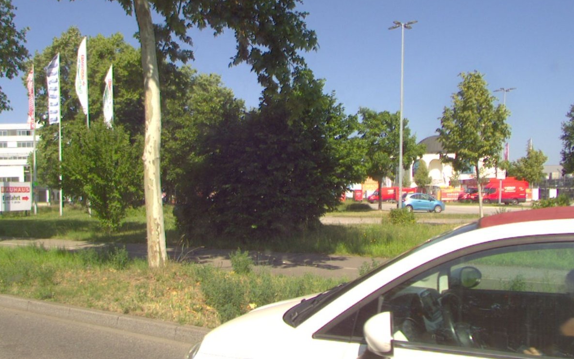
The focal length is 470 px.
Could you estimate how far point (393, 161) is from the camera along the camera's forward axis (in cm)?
3536

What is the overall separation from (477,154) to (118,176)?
1485 centimetres

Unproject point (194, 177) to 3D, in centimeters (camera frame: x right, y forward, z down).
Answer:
(-331, 1689, -6)

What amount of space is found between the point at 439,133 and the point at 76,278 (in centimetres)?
1693

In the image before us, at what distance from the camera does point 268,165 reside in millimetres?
14169

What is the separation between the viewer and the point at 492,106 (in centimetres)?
2031

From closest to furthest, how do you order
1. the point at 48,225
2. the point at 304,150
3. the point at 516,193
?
the point at 304,150 → the point at 48,225 → the point at 516,193

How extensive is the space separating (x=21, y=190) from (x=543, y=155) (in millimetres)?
46409

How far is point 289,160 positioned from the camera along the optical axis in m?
15.1

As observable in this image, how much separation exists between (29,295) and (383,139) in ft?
99.3

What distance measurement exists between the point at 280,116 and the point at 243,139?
206cm

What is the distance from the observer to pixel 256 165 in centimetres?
1410

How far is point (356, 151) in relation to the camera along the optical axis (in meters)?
16.2

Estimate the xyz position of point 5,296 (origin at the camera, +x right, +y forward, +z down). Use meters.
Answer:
(-4.49, 7.17, 1.78)

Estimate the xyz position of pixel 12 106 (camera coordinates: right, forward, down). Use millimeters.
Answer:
(-9314, 15647, -2396)

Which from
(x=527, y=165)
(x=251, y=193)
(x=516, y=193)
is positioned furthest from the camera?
(x=516, y=193)

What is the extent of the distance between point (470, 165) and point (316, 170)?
27.4ft

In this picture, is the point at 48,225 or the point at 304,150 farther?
the point at 48,225

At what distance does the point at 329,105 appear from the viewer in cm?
1037

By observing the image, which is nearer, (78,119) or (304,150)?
(304,150)

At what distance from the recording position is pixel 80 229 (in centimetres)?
2260

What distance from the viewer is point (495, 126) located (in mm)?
19546

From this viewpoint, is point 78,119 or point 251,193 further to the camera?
point 78,119
